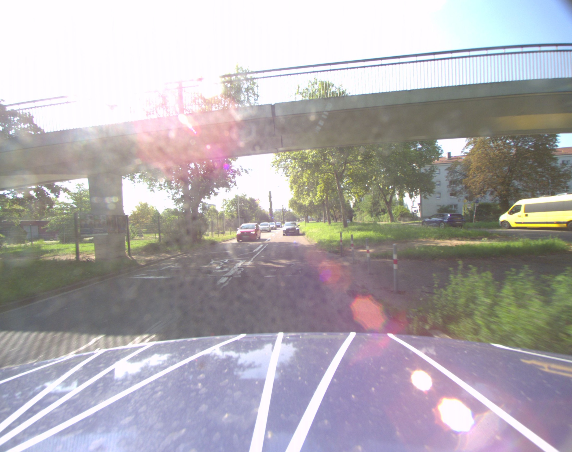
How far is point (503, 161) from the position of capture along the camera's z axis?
29037 millimetres

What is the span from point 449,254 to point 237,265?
28.5 feet

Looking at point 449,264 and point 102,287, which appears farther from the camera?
point 449,264

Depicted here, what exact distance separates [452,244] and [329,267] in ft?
23.0

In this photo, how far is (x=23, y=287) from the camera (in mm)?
4868

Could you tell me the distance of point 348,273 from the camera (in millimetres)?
7558

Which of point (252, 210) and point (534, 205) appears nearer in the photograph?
point (534, 205)

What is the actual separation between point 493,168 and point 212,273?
37182 millimetres

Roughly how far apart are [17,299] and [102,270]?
2659mm

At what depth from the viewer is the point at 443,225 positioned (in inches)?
853

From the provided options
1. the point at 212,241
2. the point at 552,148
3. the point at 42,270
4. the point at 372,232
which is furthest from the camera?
the point at 552,148

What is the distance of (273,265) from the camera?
26.6 ft

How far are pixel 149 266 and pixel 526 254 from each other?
13306mm

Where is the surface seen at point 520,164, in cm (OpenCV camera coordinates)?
(2640, -696, 2468)

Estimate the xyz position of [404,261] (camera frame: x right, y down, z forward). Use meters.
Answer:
(4.57, 1.38, 8.36)

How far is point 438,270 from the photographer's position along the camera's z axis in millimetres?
6904

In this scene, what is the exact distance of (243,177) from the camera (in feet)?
58.6

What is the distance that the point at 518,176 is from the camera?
25885 mm

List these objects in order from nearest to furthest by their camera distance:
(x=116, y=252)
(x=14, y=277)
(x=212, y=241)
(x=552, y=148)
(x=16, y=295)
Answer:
(x=16, y=295) < (x=14, y=277) < (x=116, y=252) < (x=212, y=241) < (x=552, y=148)

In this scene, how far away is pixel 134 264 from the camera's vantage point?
8031 mm

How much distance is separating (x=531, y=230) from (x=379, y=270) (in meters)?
17.3

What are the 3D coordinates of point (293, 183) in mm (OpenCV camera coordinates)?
(798, -4995, 25386)
